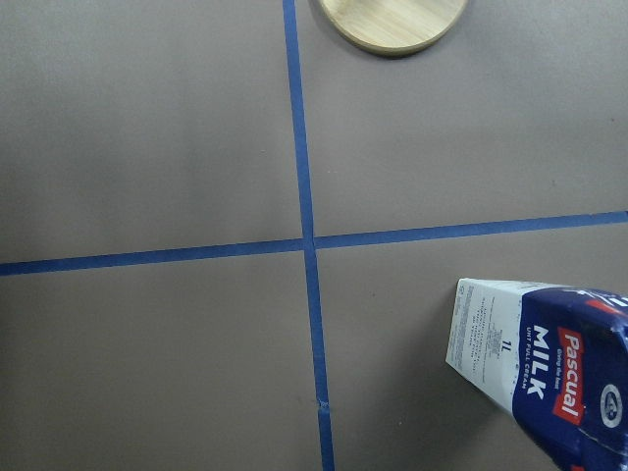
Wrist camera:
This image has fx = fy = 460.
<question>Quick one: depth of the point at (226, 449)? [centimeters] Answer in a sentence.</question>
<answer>Along the camera's viewing axis, the point at (226, 449) is 37.0 centimetres out.</answer>
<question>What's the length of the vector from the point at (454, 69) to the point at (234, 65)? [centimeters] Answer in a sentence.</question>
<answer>The Euclidean distance from the point at (454, 69) to the point at (234, 65) measures 17.9 centimetres.</answer>
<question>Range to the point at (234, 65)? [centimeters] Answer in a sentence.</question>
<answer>Looking through the camera, the point at (234, 65) is about 36.9 centimetres away.</answer>
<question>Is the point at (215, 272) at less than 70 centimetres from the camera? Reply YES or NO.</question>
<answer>YES</answer>
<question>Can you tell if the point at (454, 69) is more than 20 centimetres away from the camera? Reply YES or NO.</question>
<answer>YES</answer>
